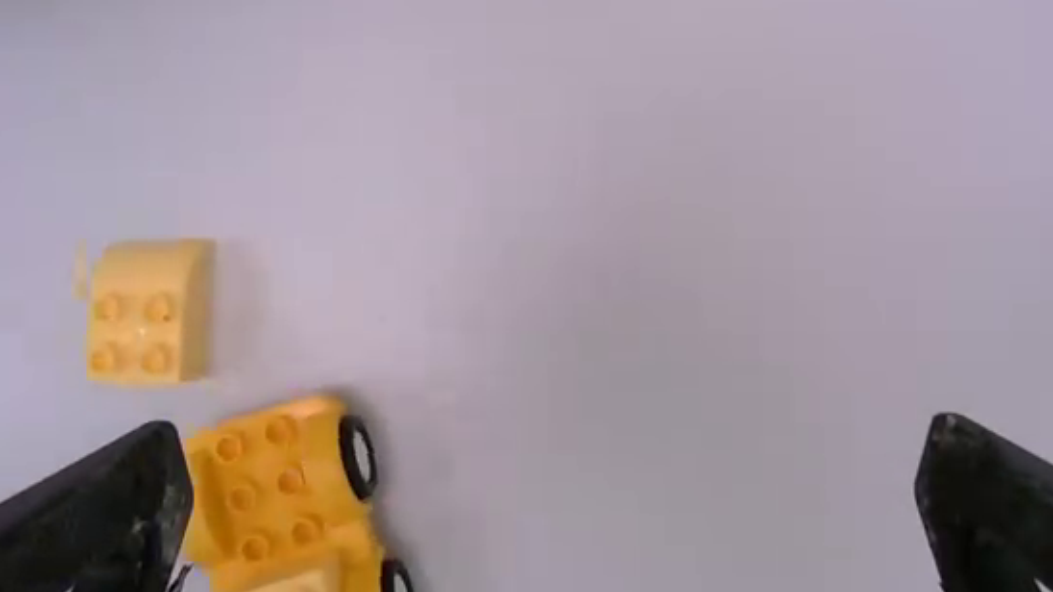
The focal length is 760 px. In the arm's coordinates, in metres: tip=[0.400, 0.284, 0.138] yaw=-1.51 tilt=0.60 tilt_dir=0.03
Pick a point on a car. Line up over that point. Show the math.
Car: at (281, 494)
Spot straight below the gripper: (549, 359)
Error right in the image ≈ -0.086 m
Error up in the image ≈ -0.039 m
Image right, in the arm's axes = (cos(yaw), sin(yaw)) = (cos(-1.51), sin(-1.51)) = (0.061, -0.998)
Image up, in the arm's axes = (-sin(yaw), cos(yaw)) = (0.998, 0.061)
Move = error right × image right + error up × image up = -0.086 × (0.061, -0.998) + (-0.039) × (0.998, 0.061) = (-0.044, 0.083) m
Goal = tip + move = (0.400, 0.284) + (-0.044, 0.083) = (0.356, 0.367) m
Length of the move = √((-0.044)² + 0.083²) = 0.094 m
Lined up to begin with (within 0.02 m)? 0.094 ≥ 0.02, so no
